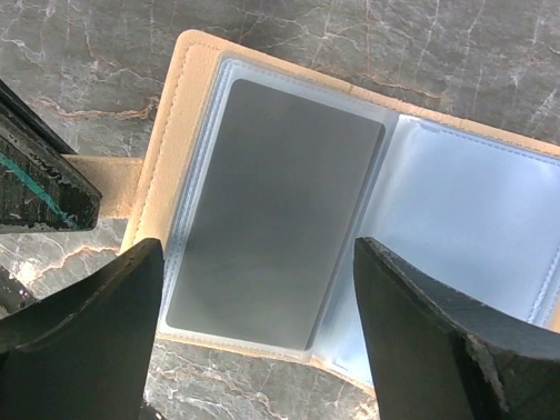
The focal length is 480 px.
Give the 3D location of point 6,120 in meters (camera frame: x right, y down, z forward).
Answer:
(-0.067, -0.022, 0.113)

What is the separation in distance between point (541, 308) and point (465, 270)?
26 millimetres

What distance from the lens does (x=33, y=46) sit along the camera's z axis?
8.37 inches

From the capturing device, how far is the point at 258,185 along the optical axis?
155 mm

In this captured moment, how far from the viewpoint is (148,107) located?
19.9cm

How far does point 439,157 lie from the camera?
16.2 cm

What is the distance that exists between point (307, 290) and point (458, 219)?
0.056 m

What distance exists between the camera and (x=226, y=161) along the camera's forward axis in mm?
151

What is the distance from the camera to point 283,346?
17.5 centimetres

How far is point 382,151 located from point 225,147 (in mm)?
53

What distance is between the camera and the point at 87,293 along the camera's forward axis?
9.6 centimetres

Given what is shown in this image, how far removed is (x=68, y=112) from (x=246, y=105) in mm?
106

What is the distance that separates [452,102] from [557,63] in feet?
0.110

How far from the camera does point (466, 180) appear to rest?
16.0cm

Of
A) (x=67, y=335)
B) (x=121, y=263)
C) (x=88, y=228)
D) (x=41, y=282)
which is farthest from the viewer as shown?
(x=41, y=282)

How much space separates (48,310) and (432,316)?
70mm

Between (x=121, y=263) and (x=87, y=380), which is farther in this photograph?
(x=121, y=263)

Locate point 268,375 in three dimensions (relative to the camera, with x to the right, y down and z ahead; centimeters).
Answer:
(-0.5, 6.6, 19.5)

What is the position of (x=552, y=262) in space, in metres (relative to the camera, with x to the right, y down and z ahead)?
(0.087, 0.017, 0.157)

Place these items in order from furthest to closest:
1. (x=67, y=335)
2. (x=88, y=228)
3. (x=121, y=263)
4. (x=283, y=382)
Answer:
(x=283, y=382) > (x=88, y=228) > (x=121, y=263) > (x=67, y=335)

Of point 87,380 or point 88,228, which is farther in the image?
point 88,228

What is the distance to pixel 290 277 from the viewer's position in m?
0.167

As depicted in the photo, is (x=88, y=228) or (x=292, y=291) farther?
(x=292, y=291)
